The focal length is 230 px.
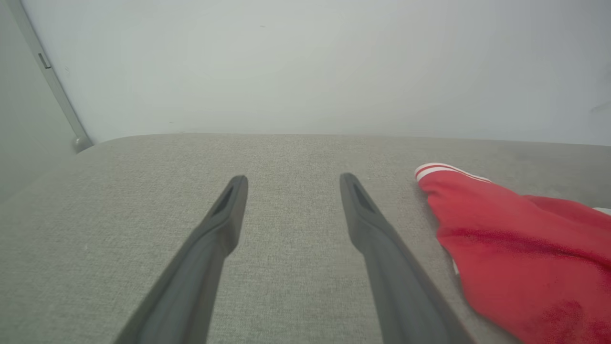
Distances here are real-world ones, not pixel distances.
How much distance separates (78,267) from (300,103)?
50.3 centimetres

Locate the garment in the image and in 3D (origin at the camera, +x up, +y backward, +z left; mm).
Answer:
(525, 248), at (-62, -163, -162)

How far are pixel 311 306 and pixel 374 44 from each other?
0.523m

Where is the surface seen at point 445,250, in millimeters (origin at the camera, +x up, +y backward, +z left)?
(-77, -205, -126)

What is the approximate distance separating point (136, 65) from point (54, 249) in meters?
0.508

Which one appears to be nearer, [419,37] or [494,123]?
[419,37]

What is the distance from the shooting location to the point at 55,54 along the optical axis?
1.784ft

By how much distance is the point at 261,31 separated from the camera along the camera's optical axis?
1.659 ft

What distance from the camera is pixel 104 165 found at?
1.076ft

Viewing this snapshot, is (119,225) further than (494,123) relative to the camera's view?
No

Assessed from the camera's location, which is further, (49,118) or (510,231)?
(49,118)

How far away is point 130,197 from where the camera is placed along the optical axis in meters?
0.263

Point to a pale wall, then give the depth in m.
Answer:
(305,71), 0.548 m

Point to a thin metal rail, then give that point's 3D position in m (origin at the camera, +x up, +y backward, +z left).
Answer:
(57, 90), at (0.194, -0.577, 0.649)

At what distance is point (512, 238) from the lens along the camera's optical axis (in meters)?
0.170

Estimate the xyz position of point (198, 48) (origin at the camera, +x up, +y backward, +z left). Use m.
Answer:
(0.268, -0.530, 0.245)

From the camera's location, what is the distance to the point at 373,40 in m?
0.505

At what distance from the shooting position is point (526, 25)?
473mm

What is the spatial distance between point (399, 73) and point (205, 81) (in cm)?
46.5

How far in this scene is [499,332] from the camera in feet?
0.499
